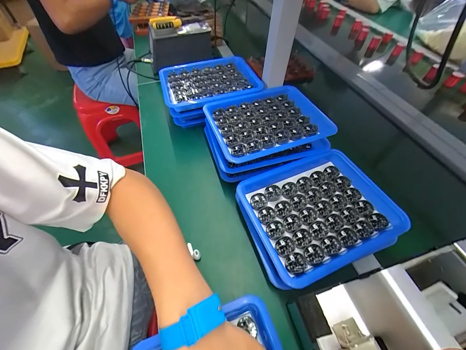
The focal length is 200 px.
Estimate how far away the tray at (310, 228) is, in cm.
32.0
